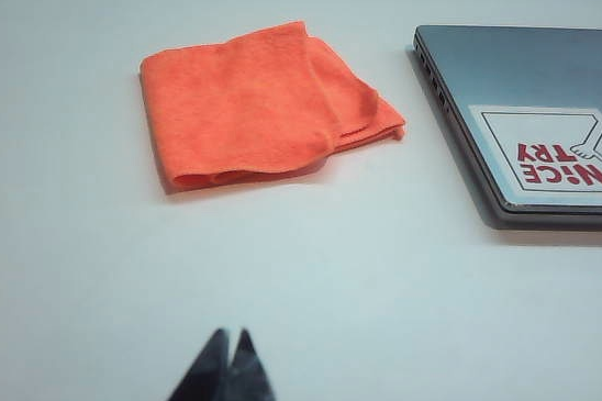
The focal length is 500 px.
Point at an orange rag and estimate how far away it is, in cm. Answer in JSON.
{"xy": [260, 102], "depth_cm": 35.3}
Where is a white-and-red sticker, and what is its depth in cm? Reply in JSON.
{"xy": [553, 158], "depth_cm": 30.2}
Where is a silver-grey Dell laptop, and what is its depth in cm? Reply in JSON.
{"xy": [535, 115], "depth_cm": 33.8}
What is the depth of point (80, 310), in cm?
23.3
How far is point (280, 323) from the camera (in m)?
0.231
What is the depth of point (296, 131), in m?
0.328
